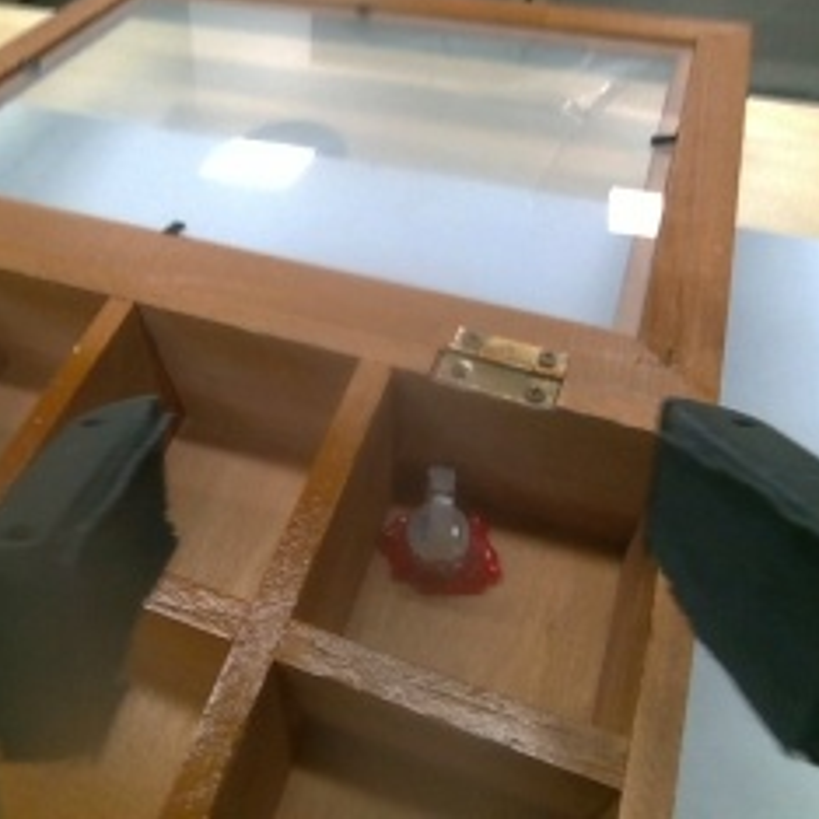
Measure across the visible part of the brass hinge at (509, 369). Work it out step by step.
Physical size ≈ 2.5 cm
Edges: (441, 352), (560, 382)
Size in the image = √((560 − 441)² + (382 − 352)²) = 123 px
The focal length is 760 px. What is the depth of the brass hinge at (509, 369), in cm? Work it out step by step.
Depth = focal length × physical size / size in the image = 760 × 2.5 / 123 = 15.4 cm
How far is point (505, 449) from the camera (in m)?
0.17
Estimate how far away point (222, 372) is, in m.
0.19
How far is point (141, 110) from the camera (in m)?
0.27
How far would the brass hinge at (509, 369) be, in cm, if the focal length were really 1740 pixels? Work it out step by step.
Depth = focal length × physical size / size in the image = 1740 × 2.5 / 123 = 35.4 cm
